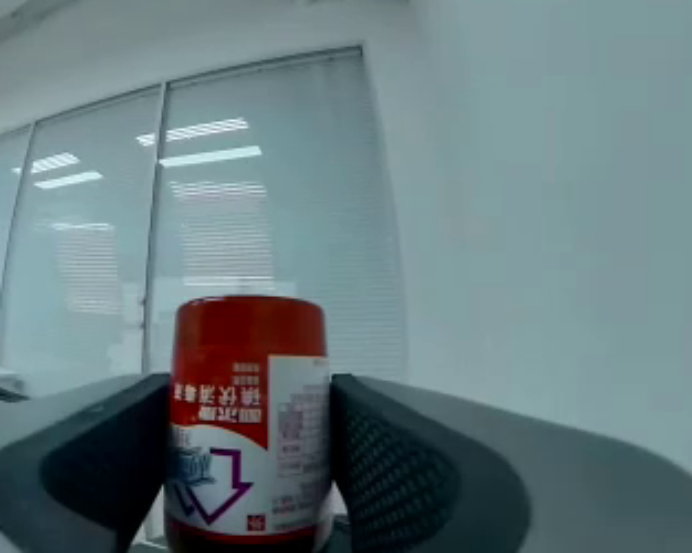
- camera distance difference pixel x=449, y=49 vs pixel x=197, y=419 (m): 1.02
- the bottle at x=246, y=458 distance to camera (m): 0.07
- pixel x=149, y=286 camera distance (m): 1.33
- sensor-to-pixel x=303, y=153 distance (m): 1.37
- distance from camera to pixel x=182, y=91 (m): 1.42
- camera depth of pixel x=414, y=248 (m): 1.30
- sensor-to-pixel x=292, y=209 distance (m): 1.35
